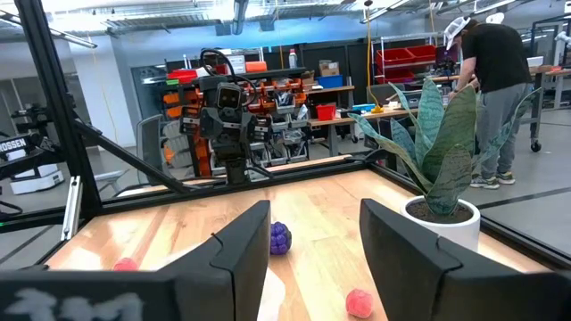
Going 10 centimetres along the direction the fingers point: short of the red fruit near (359, 299) still?
=> Yep
how much do we translate the arm in the plane normal to the approach direction to target the purple fruit near (280, 240)
I need it in cm. Digits only. Positive means left and down.
=> 2.1, 20.7
Quick one: lateral offset from the jaws to the red fruit near (359, 299) (cm)? Digits only. Positive means left.
=> -6.9
Determine if the end effector, advanced 38 centimetres along its pointing direction, would still be short of the purple fruit near (280, 240).
=> Nope
